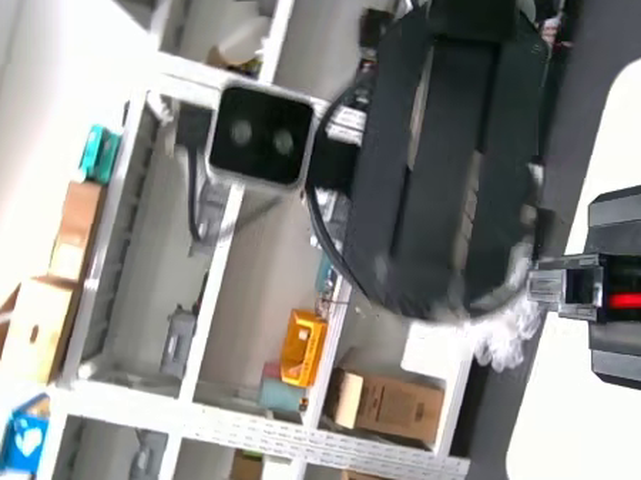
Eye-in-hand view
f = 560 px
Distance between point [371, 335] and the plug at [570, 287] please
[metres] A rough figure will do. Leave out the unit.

2.8

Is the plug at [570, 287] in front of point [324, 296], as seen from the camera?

Yep

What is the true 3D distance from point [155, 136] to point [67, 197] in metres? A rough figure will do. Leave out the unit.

0.6

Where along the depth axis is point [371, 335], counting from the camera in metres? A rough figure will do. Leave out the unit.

2.8

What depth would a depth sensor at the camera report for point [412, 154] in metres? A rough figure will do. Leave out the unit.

0.2

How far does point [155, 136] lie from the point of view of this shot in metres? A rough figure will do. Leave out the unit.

2.8

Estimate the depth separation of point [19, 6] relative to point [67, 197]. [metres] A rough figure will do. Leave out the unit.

0.5

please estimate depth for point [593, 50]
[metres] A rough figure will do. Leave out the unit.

2.4

